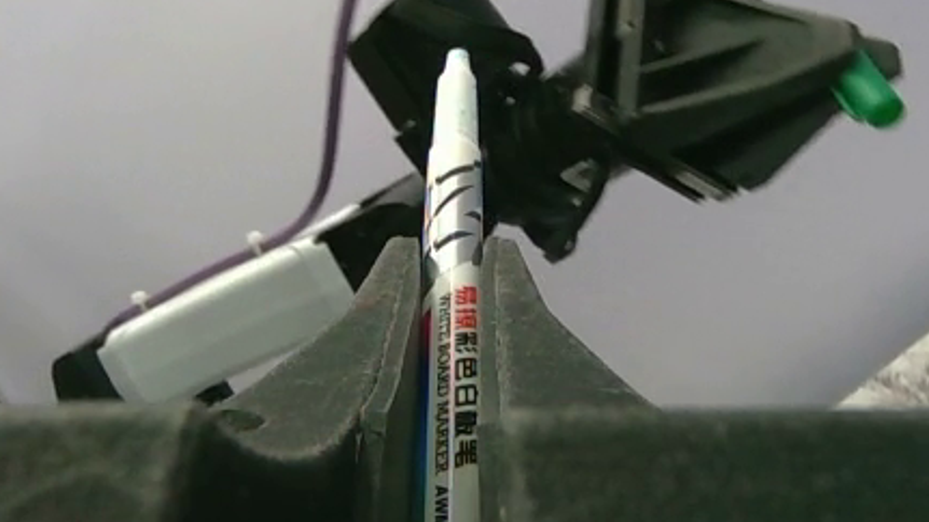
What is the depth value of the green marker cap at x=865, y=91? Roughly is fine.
Roughly 0.25 m.
